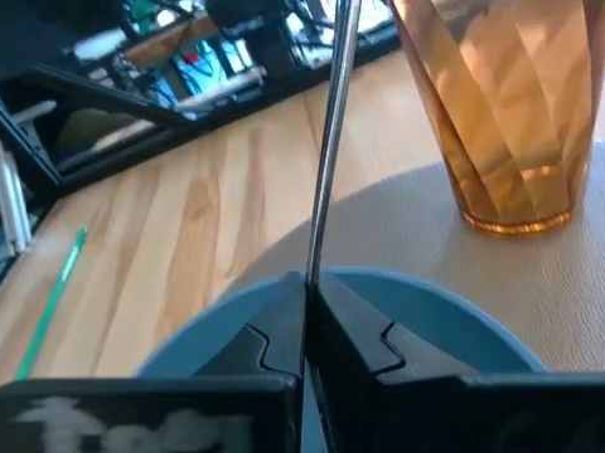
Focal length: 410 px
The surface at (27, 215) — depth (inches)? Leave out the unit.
19.9
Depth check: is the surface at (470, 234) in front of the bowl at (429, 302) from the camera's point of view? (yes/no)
No
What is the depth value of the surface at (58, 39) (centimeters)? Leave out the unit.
13.3
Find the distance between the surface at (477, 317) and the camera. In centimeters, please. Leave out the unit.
12.3
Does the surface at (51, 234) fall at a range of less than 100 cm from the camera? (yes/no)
Yes
